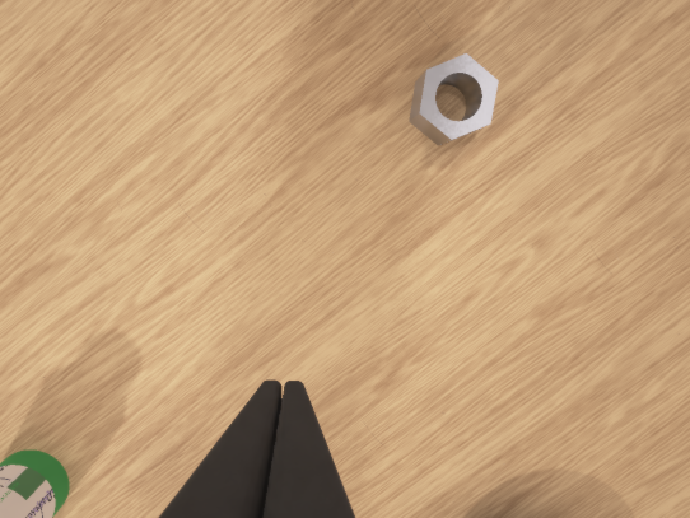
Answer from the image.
After a 6 inches push forward along its pointing axis, is the end effector still shy of the nut located at <471, 89>? Reply YES or NO.
Answer:
NO
From the fingertips, how far forward (along the gripper axis) is the surface at <220, 405>? Report lengths in inches.
Answer:
4 inches
Is the target, the nut located at <471, 89>, left or right of where the fingers are?
Answer:
Right
Quick one: depth of the surface at <598, 448>? Report lengths in inches.
Answer:
10 inches
How far left or right, up or down, and forward or back must the fingertips move to reach the surface at <675, 275>? Report lengths in inches.
Answer:
Right 9 inches, then up 1 inch, then forward 5 inches
Say whether the arm needs to shift left or right to align with the surface at <220, 405>.
Answer:
Left
